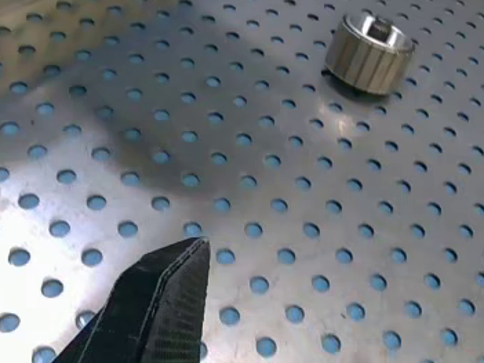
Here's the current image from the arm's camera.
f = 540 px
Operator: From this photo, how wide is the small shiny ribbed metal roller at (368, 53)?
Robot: 3.4 centimetres
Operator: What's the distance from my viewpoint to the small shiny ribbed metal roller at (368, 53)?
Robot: 22.3 centimetres
